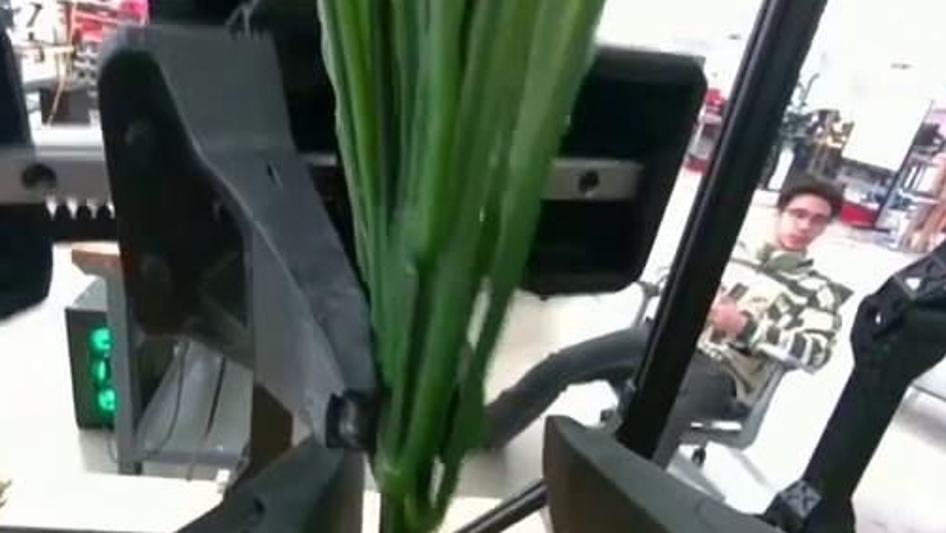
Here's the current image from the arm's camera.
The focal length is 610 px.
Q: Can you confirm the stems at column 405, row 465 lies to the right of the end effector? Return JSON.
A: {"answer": false}
